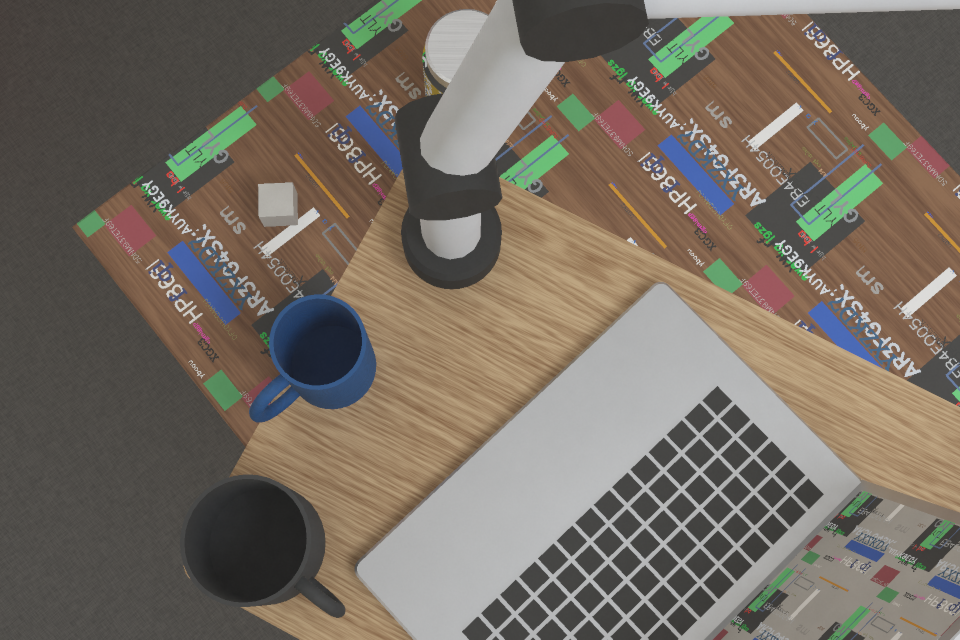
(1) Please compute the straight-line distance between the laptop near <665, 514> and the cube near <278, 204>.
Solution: 373 mm.
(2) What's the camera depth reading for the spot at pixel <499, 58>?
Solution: 619 mm.
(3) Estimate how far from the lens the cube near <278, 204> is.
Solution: 959 mm.
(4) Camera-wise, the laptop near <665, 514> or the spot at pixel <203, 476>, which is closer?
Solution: The laptop near <665, 514>.
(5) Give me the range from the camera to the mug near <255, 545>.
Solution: 928 mm.
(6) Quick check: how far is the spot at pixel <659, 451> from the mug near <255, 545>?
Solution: 307 mm.
